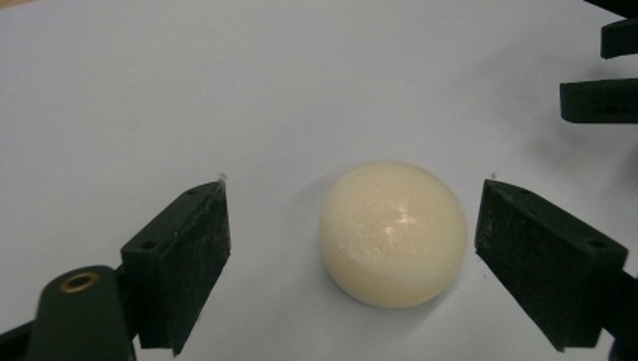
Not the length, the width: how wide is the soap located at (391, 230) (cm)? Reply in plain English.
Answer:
The soap located at (391, 230) is approximately 6.4 centimeters in width.
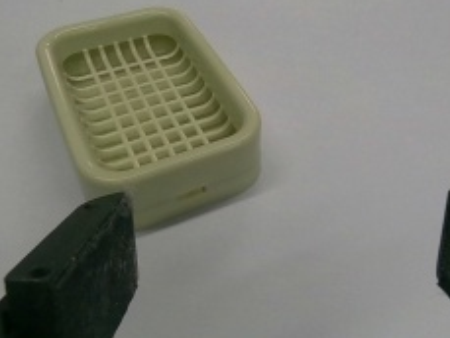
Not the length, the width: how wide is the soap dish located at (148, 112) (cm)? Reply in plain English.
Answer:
The soap dish located at (148, 112) is approximately 8.2 centimeters in width.
